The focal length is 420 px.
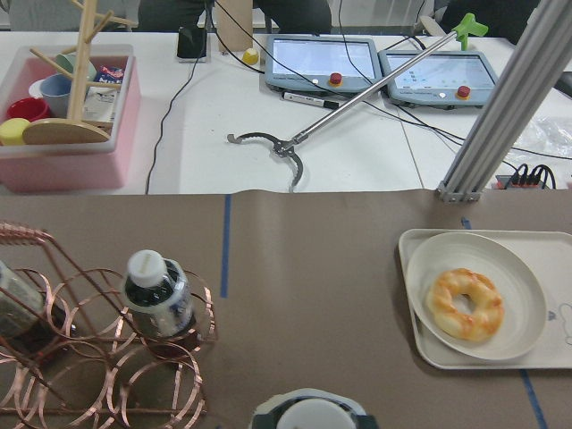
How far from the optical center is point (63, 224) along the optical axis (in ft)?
2.128

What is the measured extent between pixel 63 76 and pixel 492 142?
0.795 meters

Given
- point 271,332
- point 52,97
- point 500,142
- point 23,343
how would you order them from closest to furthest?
point 23,343, point 271,332, point 500,142, point 52,97

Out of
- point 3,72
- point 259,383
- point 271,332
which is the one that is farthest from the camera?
point 3,72

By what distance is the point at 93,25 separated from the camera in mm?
847

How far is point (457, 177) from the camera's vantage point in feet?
2.186

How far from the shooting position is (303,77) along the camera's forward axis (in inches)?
40.70

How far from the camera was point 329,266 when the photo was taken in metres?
0.626

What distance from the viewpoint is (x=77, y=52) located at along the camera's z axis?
2.646 ft

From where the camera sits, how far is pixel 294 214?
68.3cm

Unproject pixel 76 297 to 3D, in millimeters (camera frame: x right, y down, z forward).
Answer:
(-290, 111, 573)

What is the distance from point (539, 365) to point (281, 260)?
37.4cm

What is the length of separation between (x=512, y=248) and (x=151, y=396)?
0.573 m

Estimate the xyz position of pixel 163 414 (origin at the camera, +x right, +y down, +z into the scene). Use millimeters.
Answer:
(-146, 234, 493)

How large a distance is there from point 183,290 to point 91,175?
1.612ft

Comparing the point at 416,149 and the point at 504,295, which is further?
the point at 416,149

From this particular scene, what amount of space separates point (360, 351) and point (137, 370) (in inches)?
11.33

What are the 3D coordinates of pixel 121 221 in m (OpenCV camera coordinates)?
(-0.260, 0.007, 0.658)

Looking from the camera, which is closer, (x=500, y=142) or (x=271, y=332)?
(x=271, y=332)

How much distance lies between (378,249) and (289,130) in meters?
0.421

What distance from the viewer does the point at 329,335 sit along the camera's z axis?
562 mm

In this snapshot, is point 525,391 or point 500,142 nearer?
point 525,391

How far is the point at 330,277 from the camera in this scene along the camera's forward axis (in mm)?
615
